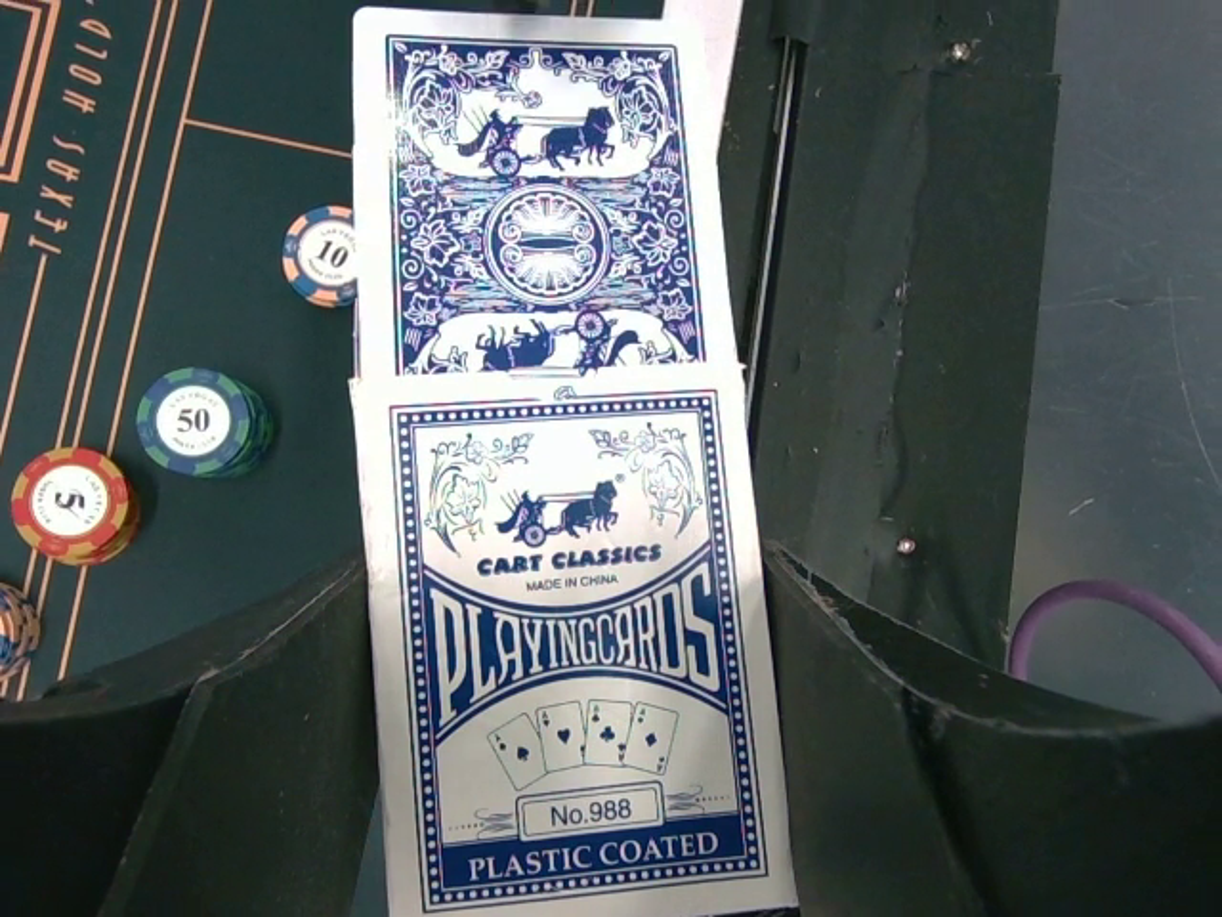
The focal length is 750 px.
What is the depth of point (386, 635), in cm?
11.6
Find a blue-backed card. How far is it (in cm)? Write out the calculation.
Position in the image: (541, 205)
Edge pixels: (358, 193), (717, 189)
Apparent span = √((717 − 358)² + (193 − 189)²) = 359 px
Physical span ≈ 6.1 cm
Depth = focal length × physical span / apparent span = 750 × 6.1 / 359 = 12.7 cm
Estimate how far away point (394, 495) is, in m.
0.118
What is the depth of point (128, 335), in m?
0.301
